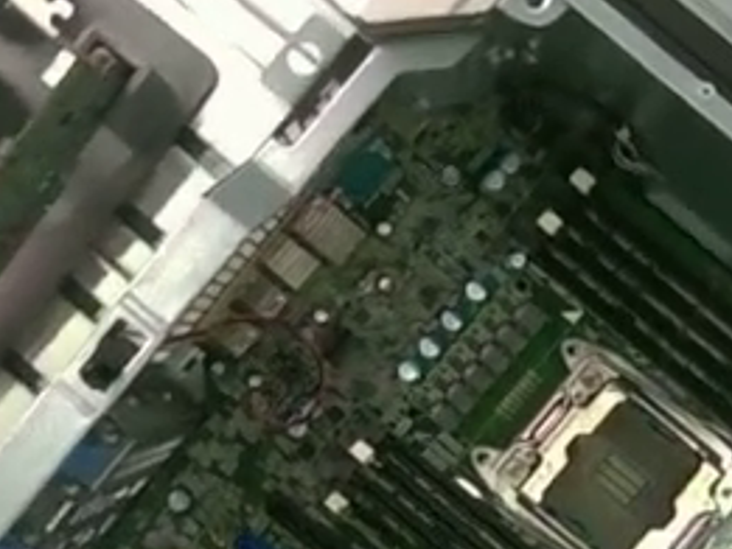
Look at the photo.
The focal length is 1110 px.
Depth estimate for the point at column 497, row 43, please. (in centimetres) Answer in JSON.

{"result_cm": 36.0}

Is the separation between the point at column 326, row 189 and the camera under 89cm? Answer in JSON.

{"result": true}

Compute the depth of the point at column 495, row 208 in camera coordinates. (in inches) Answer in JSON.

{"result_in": 17.6}

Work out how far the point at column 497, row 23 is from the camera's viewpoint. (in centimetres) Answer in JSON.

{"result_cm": 32.0}

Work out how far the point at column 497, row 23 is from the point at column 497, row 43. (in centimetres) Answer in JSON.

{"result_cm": 4.0}

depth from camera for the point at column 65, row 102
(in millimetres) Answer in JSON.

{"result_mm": 403}

